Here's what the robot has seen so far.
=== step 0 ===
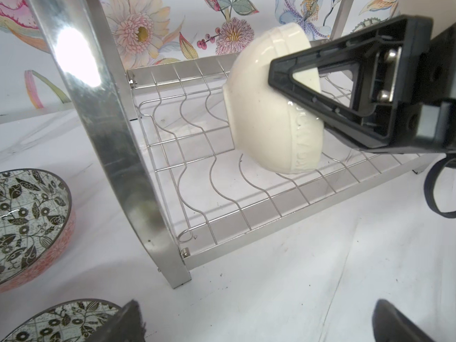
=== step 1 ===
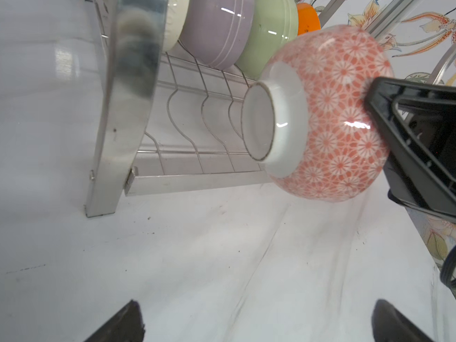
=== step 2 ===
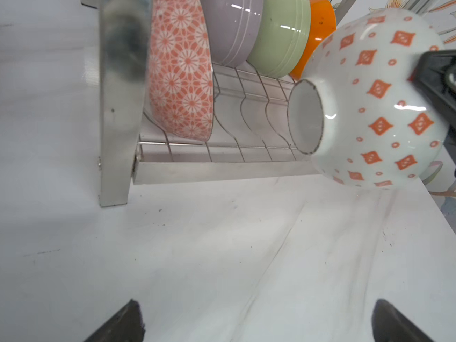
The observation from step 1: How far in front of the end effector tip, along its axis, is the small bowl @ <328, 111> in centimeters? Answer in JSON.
{"result_cm": 6.4}
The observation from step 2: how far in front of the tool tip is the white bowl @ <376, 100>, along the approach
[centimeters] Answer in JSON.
{"result_cm": 7.4}
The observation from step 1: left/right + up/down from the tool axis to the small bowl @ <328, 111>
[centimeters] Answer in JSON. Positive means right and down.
{"right_cm": 3.8, "down_cm": -6.3}
